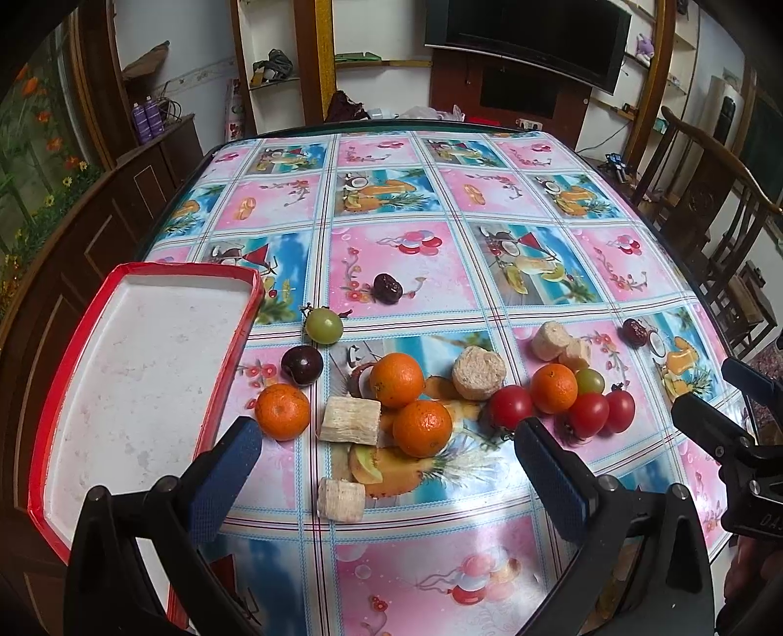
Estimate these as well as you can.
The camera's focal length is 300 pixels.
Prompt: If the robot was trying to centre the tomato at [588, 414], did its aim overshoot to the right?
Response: No

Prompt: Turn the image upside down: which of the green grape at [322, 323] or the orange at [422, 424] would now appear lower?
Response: The green grape

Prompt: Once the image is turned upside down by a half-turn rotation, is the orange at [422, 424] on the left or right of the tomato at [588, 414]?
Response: Right

